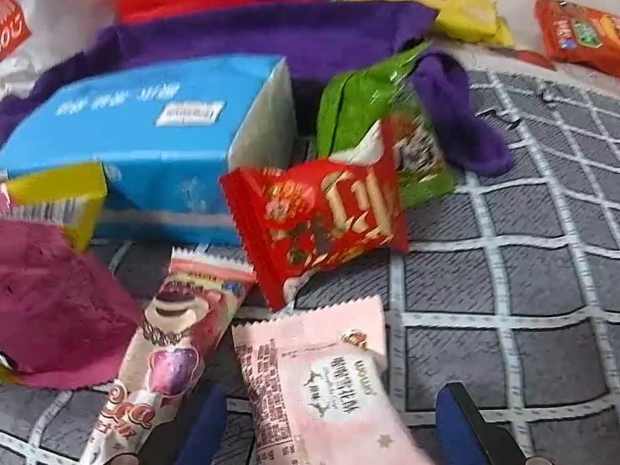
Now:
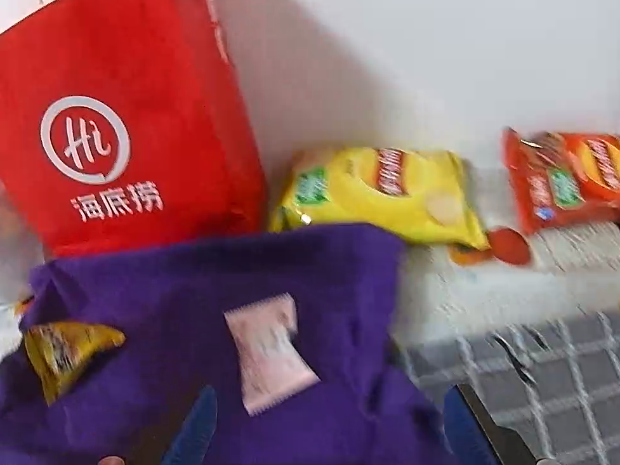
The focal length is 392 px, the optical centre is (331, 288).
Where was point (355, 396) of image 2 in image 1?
hidden
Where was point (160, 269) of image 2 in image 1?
[222, 24]
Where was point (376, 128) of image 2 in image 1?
out of view
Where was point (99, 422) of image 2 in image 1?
hidden
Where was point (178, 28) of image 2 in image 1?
out of view
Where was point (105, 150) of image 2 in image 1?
out of view
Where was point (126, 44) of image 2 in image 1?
out of view
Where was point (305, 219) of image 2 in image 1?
out of view
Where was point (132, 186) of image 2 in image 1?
out of view
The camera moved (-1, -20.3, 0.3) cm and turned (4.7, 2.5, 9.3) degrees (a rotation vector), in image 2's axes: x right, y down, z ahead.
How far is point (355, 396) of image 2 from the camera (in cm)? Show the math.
Same point in image 1: hidden, so can't triangulate
Depth by eye ≈ 25.2 cm
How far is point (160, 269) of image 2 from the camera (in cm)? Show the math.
Same point in image 1: (222, 24)
Lens distortion: too large to triangulate
Depth by eye ≈ 33.4 cm
